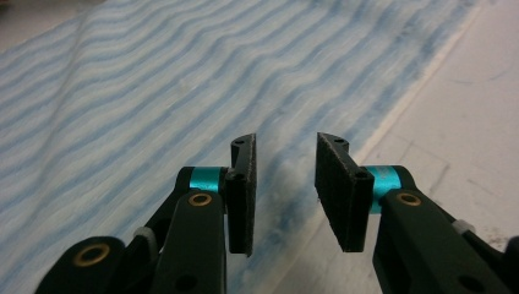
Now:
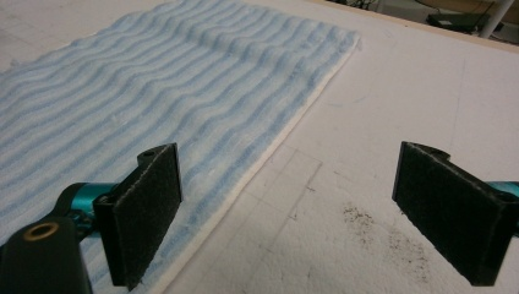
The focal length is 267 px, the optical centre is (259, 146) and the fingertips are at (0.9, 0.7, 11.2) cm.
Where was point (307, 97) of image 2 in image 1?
[424, 68]
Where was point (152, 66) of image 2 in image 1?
[222, 17]
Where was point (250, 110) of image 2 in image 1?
[346, 81]
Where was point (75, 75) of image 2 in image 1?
[138, 27]
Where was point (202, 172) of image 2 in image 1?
[292, 158]
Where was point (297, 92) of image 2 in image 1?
[408, 60]
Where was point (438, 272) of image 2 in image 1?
out of view
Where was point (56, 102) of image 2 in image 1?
[118, 57]
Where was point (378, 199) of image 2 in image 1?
out of view
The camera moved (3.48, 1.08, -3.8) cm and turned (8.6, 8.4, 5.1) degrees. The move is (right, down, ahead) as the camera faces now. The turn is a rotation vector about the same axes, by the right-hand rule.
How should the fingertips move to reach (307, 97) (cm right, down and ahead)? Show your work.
In image 1: (424, 68)
Lens distortion: small
Corrected for the turn = (424, 68) rotated by (-8.6, -8.4, -5.1) degrees = (365, 103)
Disparity in x = 365 − 307 = 58 px
Pixels from centre = 365 − 259 = 106 px
Depth = (focal length × move right − pixels from centre × move ahead) / disparity = (267 × 3.48 − 106 × (-3.8)) / 58 = (929.16 − (-402.8)) / 58 = 1331.96 / 58 = 23.0 cm
Right of the camera = (x − centre x) × depth / focal length = (307 − 259) × 23.0 / 267 = 4.1 cm
Down from the camera = (y − centre y) × depth / focal length = (97 − 146) × 23.0 / 267 = -4.2 cm
From the fingertips = (right, down, depth) − fingertips = (4.1, -4.2, 23.0) − (0.9, 0.7, 11.2) = (3.2, -4.9, 11.8) cm
Between the fingers? no
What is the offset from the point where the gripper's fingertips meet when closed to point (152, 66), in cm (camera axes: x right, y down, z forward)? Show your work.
In image 1: (222, 17)
Lens distortion: small
Corrected for the turn = (222, 17) rotated by (-8.6, -8.4, -5.1) degrees = (175, 65)
Disparity in x = 175 − 152 = 23 px
Pixels from centre = 175 − 259 = -84 px
Depth = (focal length × move right − pixels from centre × move ahead) / disparity = (267 × 3.48 − (-84) × (-3.8)) / 23 = (929.16 − 319.2) / 23 = 609.96 / 23 = 26.5 cm
Right of the camera = (x − centre x) × depth / focal length = (152 − 259) × 26.5 / 267 = -10.6 cm
Down from the camera = (y − centre y) × depth / focal length = (66 − 146) × 26.5 / 267 = -7.9 cm
From the fingertips = (right, down, depth) − fingertips = (-10.6, -7.9, 26.5) − (0.9, 0.7, 11.2) = (-11.5, -8.6, 15.3) cm
Between the fingers? no
